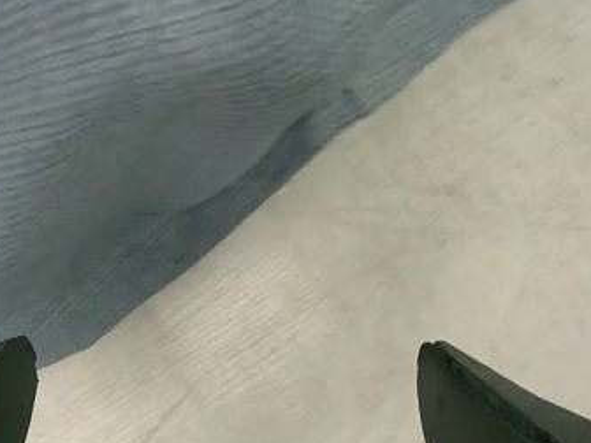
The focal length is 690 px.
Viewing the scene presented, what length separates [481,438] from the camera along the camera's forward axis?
10.9 centimetres

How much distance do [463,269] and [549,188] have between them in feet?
0.183

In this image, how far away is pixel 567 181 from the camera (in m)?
0.329

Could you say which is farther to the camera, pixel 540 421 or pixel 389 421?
pixel 389 421

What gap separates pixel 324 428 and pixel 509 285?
4.25 inches

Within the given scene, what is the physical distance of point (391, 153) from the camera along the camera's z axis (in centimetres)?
30.6

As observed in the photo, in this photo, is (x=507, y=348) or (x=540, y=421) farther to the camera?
(x=507, y=348)

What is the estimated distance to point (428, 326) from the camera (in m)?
0.316

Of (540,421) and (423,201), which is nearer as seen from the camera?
(540,421)

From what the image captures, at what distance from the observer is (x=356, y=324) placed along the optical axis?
1.007 ft

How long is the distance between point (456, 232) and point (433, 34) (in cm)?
8.7

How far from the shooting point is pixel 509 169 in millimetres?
321

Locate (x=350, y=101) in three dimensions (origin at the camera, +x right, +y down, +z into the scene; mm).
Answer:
(23, -49, 293)

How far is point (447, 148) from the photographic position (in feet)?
1.025

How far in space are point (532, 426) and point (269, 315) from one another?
0.206 metres

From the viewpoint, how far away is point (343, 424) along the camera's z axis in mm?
309

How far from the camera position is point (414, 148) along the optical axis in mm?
308

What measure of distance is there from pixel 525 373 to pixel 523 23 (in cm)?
16.0

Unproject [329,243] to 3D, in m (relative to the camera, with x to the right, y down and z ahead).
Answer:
(0.015, 0.010, 0.301)

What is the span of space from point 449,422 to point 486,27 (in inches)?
9.01

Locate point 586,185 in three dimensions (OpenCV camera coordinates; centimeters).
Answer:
(13.6, -1.6, 33.2)
